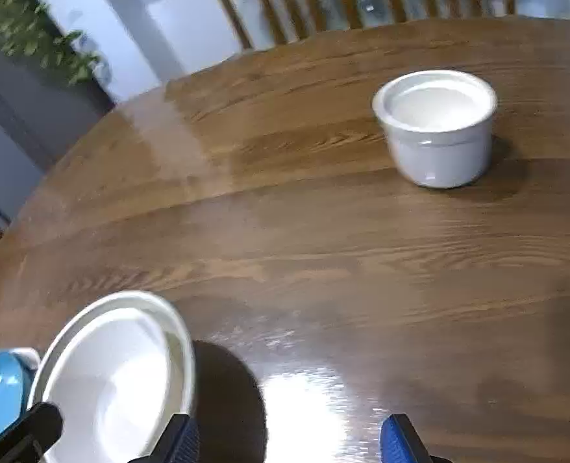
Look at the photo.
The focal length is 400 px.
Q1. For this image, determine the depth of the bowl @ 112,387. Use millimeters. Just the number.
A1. 249

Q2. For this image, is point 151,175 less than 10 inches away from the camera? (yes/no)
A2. no

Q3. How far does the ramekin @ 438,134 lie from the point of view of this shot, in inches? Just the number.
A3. 9.1

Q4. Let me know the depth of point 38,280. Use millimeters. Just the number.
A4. 405

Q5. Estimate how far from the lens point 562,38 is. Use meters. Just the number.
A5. 0.380

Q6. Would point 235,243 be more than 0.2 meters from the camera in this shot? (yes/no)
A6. yes

